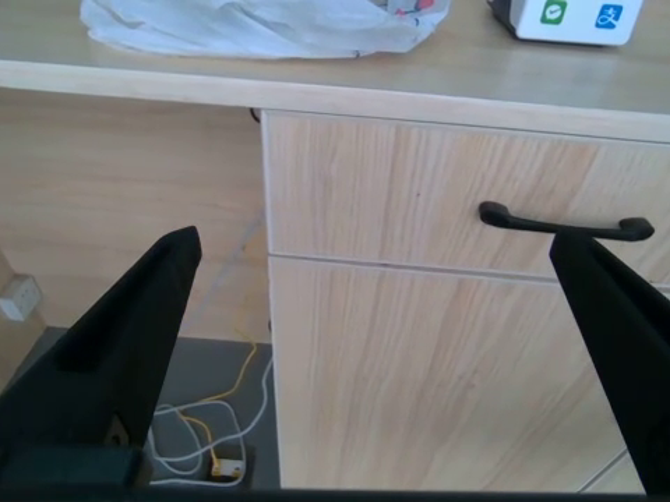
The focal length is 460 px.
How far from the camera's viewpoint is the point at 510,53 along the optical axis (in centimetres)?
35.0

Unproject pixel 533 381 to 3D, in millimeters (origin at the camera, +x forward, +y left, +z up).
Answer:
(507, -223, -146)

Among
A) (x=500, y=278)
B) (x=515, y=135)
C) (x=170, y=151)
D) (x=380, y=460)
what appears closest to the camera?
(x=515, y=135)

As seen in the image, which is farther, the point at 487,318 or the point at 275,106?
the point at 487,318

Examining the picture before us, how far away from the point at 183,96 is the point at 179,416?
1.066 m

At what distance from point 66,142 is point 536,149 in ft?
3.147

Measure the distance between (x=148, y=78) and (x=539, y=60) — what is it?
28.2 cm

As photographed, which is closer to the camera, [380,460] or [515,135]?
[515,135]

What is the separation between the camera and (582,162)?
33.2 centimetres

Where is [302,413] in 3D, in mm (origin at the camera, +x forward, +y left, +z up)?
(608, 42, -216)

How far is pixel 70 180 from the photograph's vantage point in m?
1.031

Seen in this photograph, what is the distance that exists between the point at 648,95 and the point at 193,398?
120.2 centimetres

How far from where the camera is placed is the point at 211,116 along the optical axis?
90.3cm

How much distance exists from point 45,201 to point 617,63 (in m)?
1.144

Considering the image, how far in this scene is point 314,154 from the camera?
0.351 metres

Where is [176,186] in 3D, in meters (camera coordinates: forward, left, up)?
(1.016, 0.343, 0.140)

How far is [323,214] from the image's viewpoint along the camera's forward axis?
388 millimetres

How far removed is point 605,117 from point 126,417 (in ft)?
1.083

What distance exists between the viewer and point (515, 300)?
16.88 inches

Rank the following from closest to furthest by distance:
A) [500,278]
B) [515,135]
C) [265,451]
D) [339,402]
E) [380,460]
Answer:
[515,135] → [500,278] → [339,402] → [380,460] → [265,451]

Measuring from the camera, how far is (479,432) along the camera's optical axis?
592 millimetres

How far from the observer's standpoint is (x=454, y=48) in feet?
1.159

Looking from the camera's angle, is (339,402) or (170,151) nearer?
(339,402)
